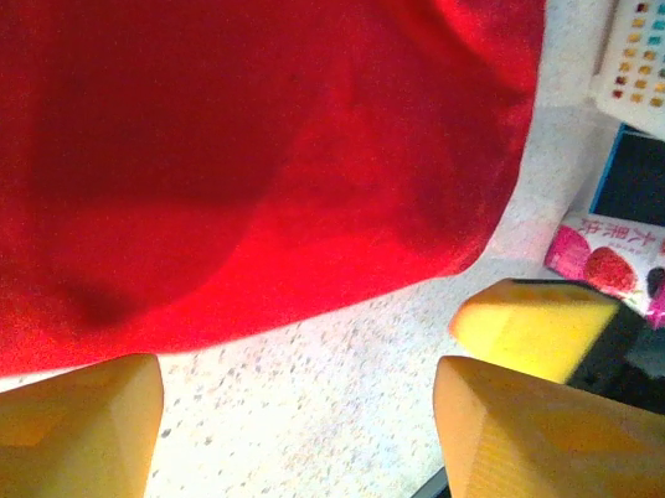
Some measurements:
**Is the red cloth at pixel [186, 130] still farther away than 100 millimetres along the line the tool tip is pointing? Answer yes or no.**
no

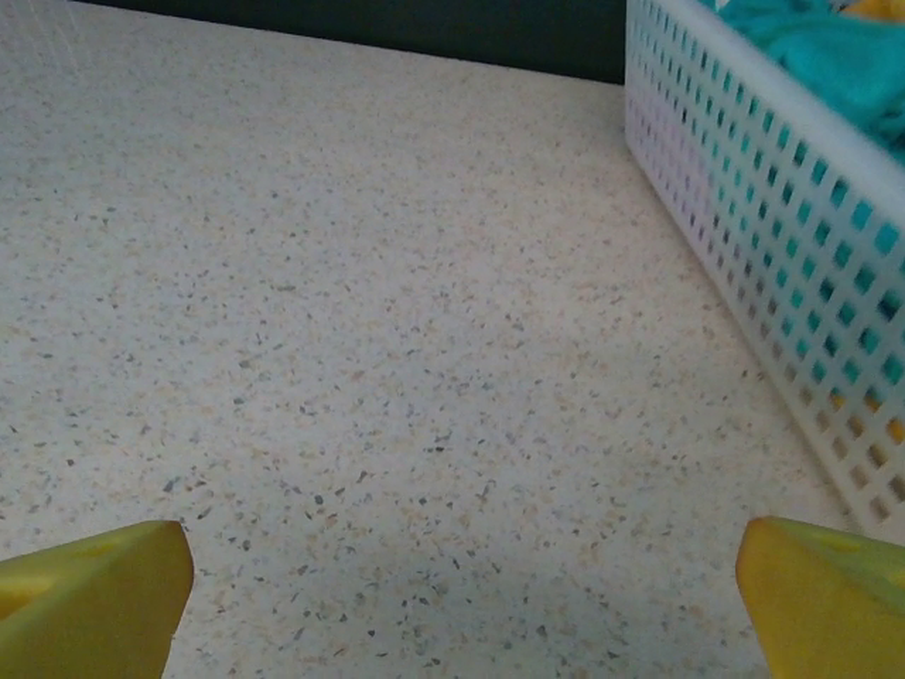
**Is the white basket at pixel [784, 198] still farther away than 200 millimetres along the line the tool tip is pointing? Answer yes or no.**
no

